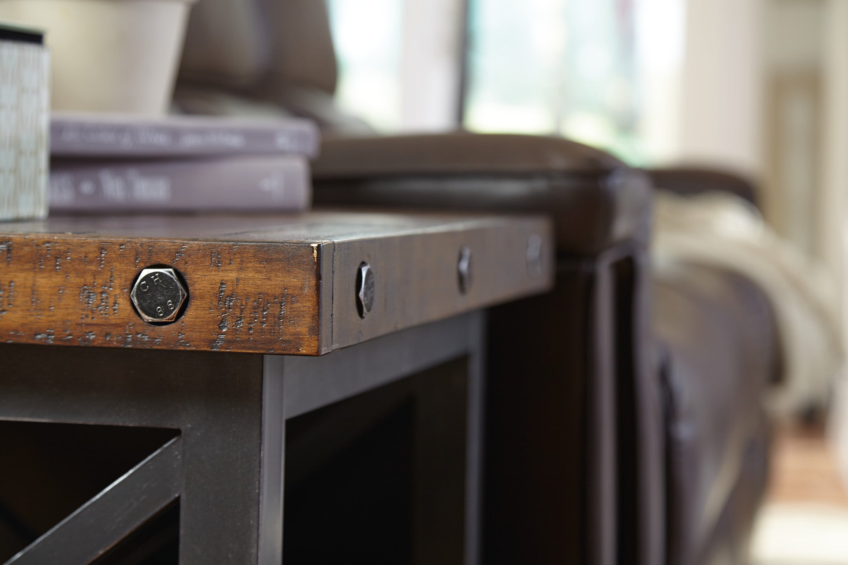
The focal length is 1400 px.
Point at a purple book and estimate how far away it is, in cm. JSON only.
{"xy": [177, 135], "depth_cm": 94.1}
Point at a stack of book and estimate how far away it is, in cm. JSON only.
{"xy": [180, 164], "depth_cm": 96.0}
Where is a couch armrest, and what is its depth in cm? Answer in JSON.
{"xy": [492, 181], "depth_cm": 111.0}
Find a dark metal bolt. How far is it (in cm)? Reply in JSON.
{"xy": [159, 295], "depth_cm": 65.6}
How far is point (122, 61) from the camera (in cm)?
100.9
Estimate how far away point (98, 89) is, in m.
1.01
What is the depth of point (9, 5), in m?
0.98
